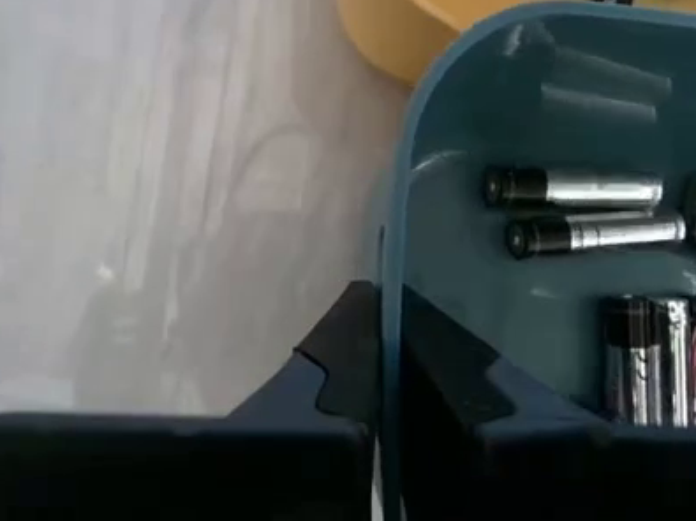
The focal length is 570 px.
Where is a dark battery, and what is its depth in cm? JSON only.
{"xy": [631, 398], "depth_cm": 13.6}
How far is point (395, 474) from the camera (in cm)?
8.1
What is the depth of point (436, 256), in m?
0.139
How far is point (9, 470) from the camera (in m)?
0.036
